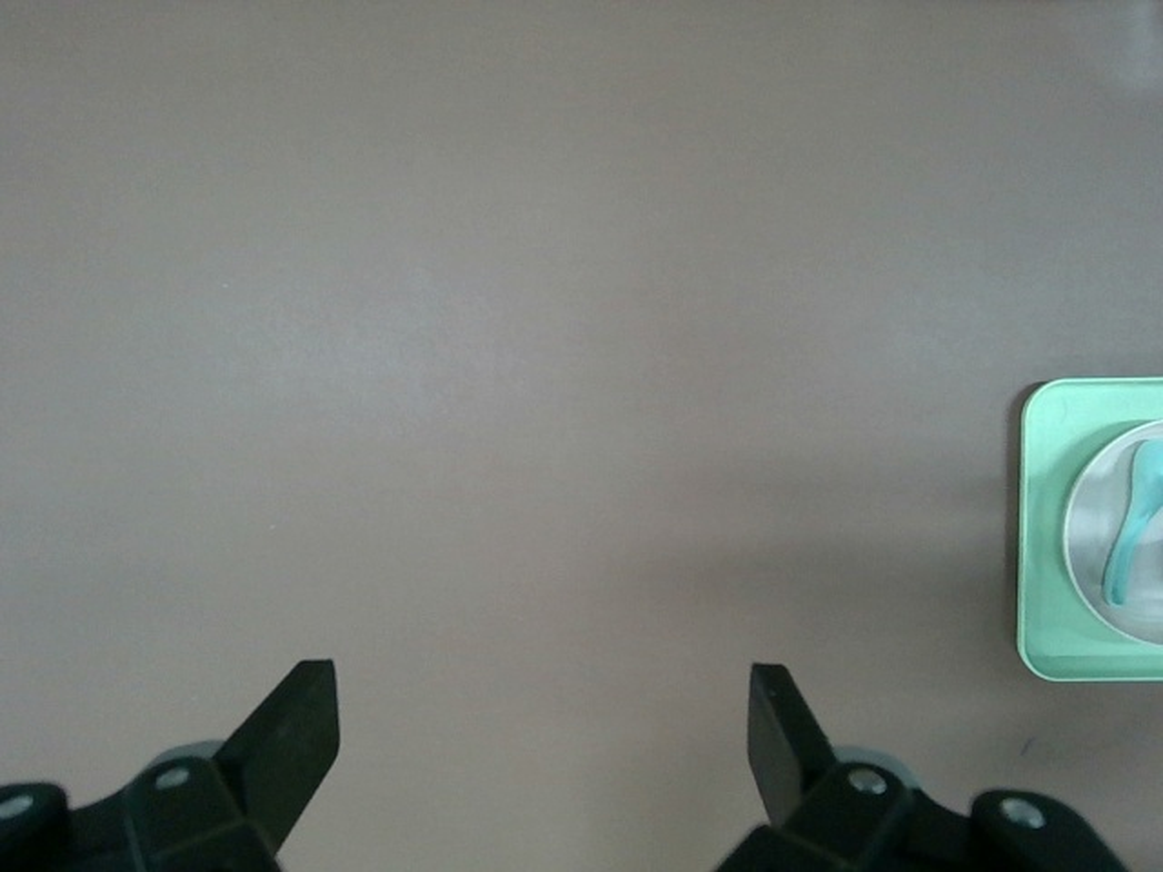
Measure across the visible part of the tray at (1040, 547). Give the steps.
Actual span ≈ 26.5 cm
Edges: (1089, 378), (1089, 680)
Span in pixels = 680 − 378 = 302 px
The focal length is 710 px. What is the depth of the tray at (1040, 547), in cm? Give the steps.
Depth = focal length × actual span / span in pixels = 710 × 26.5 / 302 = 62.3 cm
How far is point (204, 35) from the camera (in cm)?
60.1
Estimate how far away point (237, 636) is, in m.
0.63
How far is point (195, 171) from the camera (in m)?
0.61
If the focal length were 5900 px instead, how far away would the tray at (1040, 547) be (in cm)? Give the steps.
Depth = focal length × actual span / span in pixels = 5900 × 26.5 / 302 = 517.7 cm
